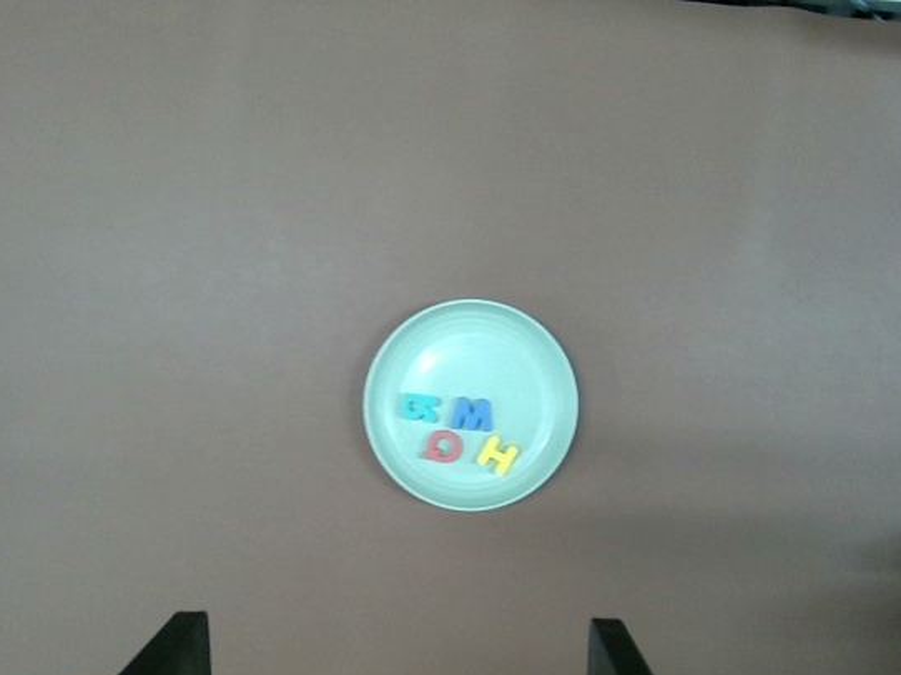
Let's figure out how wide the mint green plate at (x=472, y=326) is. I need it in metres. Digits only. 0.202
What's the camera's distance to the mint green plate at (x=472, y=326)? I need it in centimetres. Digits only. 61.6
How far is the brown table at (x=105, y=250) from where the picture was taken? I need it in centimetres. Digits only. 61.9
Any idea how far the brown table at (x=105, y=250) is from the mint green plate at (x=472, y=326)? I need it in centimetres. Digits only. 36.3
